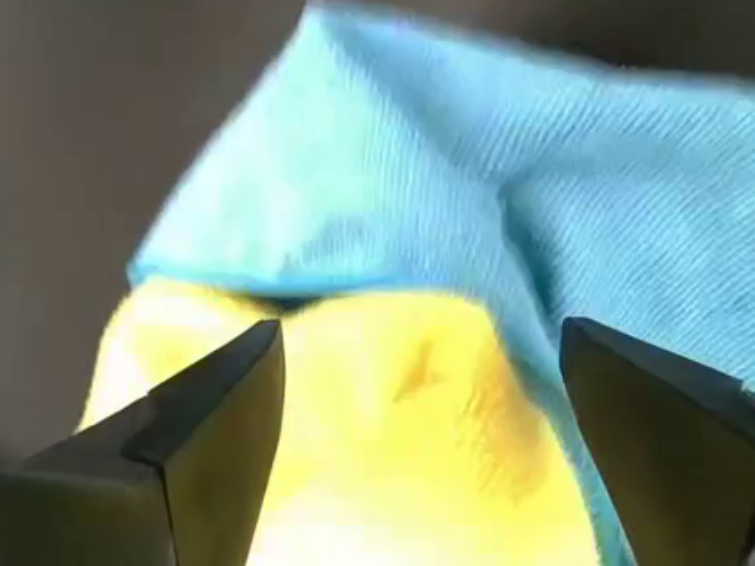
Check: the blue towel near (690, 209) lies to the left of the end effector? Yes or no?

no

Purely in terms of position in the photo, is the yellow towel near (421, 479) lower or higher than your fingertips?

lower

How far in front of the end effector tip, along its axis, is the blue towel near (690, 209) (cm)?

3.6 centimetres

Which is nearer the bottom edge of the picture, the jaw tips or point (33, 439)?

point (33, 439)

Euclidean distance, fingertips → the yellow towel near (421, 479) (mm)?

29 millimetres

